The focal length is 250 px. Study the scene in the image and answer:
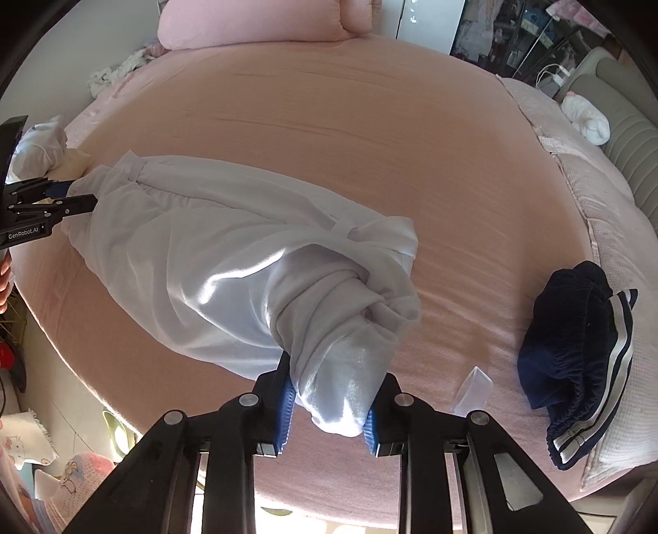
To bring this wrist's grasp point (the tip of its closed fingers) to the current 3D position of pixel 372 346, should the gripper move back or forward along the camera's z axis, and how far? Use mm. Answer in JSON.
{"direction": "back", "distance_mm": 43}

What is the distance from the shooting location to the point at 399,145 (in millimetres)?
259

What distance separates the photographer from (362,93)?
0.32 metres

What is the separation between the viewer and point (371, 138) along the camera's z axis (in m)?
0.26

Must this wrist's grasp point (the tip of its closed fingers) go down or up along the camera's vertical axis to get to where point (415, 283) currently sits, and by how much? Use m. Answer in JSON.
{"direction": "up", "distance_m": 0.038}

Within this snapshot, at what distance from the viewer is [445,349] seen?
165mm

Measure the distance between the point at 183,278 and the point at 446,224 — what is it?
0.22 meters

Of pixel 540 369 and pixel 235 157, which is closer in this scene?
pixel 540 369

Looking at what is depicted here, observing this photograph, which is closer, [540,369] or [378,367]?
[378,367]

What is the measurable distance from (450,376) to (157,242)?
24.3 centimetres

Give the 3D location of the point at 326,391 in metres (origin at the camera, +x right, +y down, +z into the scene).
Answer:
(-0.001, 0.037, 0.085)

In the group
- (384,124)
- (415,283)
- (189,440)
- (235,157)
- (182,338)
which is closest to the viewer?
(189,440)

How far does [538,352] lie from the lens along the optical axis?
0.13 meters

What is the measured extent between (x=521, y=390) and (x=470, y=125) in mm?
398

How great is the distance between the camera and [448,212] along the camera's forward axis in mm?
219

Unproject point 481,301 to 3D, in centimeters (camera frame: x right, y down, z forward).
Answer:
(12.4, 1.3, 18.2)

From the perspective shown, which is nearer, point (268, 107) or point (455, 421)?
point (455, 421)

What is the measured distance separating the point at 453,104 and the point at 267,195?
0.42m

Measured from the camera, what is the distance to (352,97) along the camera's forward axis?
1.015ft

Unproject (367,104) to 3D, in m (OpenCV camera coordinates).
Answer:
(0.055, -0.267, 0.301)

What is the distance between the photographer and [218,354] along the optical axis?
146mm

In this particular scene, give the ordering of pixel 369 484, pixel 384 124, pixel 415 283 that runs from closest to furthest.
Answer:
pixel 369 484, pixel 415 283, pixel 384 124

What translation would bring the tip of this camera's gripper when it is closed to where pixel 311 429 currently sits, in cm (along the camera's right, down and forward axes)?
(-1.2, 5.1, 0.9)

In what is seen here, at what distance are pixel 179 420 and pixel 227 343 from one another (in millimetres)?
88

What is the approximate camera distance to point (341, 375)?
0.09 m

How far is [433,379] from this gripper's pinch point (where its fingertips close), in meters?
0.08

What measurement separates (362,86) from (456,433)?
0.47 m
